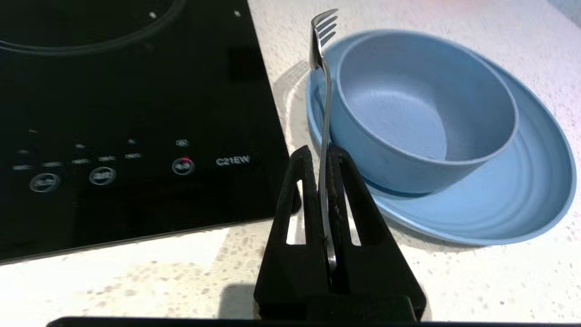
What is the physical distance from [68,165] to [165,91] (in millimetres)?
82

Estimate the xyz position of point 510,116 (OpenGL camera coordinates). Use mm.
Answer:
(141, 33, -185)

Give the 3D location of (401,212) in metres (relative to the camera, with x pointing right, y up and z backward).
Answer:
(0.066, -0.027, -0.174)

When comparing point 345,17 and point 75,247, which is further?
point 345,17

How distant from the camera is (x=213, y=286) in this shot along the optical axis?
16.1cm

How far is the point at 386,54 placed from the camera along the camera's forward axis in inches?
8.71

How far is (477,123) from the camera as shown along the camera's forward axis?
0.212 metres

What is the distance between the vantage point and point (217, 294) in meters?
0.159

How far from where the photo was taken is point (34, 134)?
0.189 m

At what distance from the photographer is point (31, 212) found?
0.540 ft

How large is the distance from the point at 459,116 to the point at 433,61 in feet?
0.154

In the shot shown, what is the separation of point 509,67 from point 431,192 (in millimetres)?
203

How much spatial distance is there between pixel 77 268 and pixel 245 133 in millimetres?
126

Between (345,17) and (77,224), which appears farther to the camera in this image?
(345,17)

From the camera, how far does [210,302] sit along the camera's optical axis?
0.515 feet

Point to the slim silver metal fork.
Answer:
(327, 101)

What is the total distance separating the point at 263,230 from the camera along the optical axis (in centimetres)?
18.1

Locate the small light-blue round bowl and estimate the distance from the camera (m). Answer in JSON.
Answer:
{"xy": [422, 109], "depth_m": 0.242}

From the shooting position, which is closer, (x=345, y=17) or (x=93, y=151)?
(x=93, y=151)
